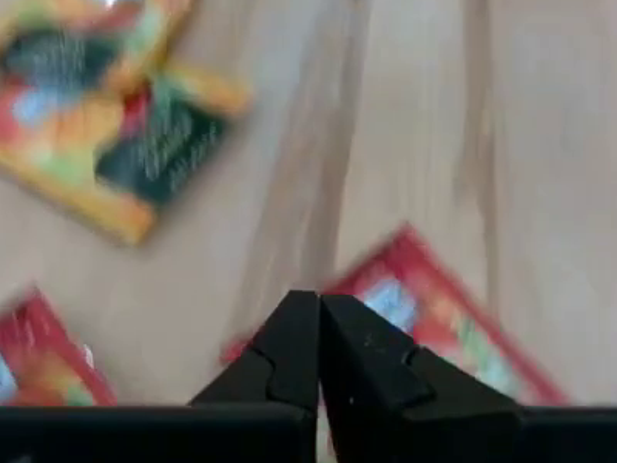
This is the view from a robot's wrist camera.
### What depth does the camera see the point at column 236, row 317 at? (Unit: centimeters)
It's about 13.6 cm away.

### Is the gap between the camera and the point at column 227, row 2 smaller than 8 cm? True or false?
False

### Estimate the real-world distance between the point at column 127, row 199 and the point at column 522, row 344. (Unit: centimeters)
About 11.8 cm, straight-line.

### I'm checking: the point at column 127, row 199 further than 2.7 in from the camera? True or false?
True

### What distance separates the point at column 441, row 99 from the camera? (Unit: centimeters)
The camera is 18.0 cm from the point at column 441, row 99.

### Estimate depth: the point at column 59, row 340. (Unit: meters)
Close to 0.115 m.

